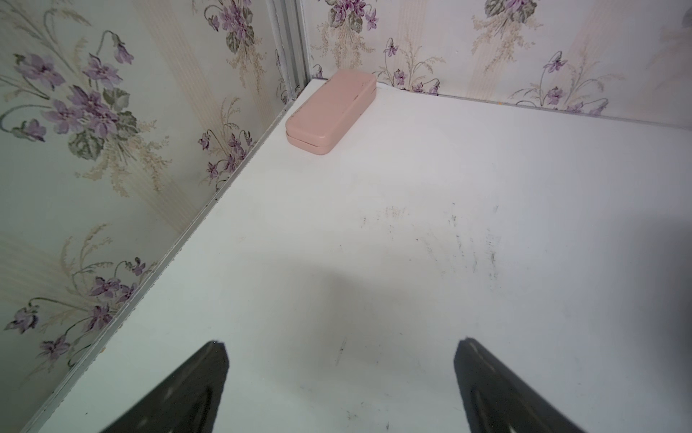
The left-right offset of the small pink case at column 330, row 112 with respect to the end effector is 1.5 cm to the left.
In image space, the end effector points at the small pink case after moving up.
